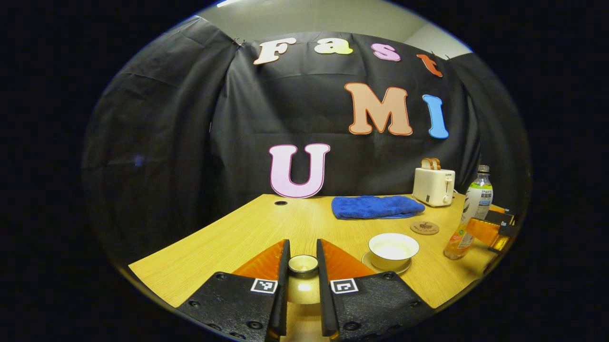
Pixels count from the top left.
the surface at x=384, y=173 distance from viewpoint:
68.2 cm
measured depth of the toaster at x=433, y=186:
42.5 cm
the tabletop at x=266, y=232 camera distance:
34.5 cm
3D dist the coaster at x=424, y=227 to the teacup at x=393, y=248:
20.4 cm
